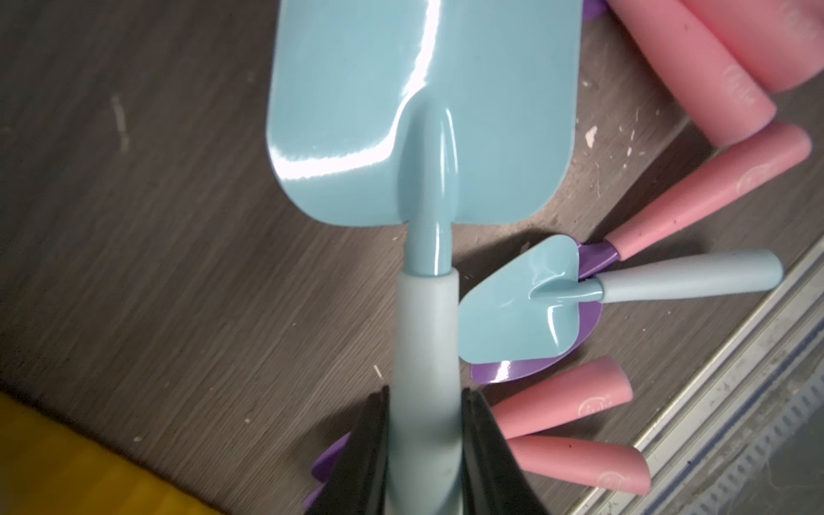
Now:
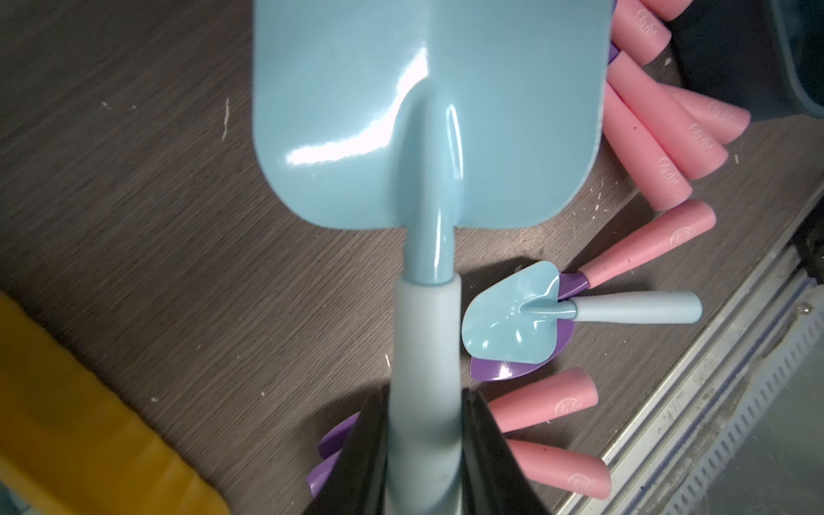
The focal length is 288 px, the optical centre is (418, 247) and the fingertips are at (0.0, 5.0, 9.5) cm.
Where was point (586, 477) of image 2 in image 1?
[620, 475]
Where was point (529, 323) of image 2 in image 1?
[542, 310]
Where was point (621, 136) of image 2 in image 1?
[662, 44]
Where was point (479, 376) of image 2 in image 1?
[482, 381]
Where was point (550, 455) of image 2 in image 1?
[576, 450]
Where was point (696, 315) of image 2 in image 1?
[773, 279]
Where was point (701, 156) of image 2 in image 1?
[797, 55]
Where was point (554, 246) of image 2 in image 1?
[572, 211]
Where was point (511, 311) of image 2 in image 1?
[518, 299]
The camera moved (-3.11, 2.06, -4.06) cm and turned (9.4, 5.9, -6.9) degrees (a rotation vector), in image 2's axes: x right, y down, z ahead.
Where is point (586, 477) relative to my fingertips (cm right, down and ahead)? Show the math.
Match in image 1: (620, 475)
Lens distortion: small
Without the rotation = (620, 475) rotated by (-9.4, -5.9, 6.9) degrees = (574, 569)
Parallax in y = 569 - 477 = 92 px
Pixels from centre = 569 - 247 = 322 px
Depth = (focal length * move down - pixels from centre * move ahead) / parallax = (288 * 2.06 - 322 * (-4.06)) / 92 = (593.28 - (-1307.32)) / 92 = 1900.6 / 92 = 20.7 cm
Right of the camera: about 12.1 cm
Down from the camera: about 15.5 cm
From the fingertips = (right, down, depth) - fingertips = (12.1, 15.5, 20.7) - (0.0, 5.0, 9.5) = (12.1, 10.5, 11.2) cm
Is that point where the fingertips would close? no
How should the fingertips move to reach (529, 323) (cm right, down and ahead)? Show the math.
Match in image 1: (542, 310)
Lens distortion: small
Without the rotation = (542, 310) rotated by (-9.4, -5.9, 6.9) degrees = (503, 372)
Parallax in y = 372 - 323 = 49 px
Pixels from centre = 372 - 247 = 125 px
Depth = (focal length * move down - pixels from centre * move ahead) / parallax = (288 * 2.06 - 125 * (-4.06)) / 49 = (593.28 - (-507.5)) / 49 = 1100.78 / 49 = 22.5 cm
Right of the camera: about 8.6 cm
Down from the camera: about 5.5 cm
From the fingertips = (right, down, depth) - fingertips = (8.6, 5.5, 22.5) - (0.0, 5.0, 9.5) = (8.6, 0.5, 13.0) cm
Is that point where the fingertips would close? no
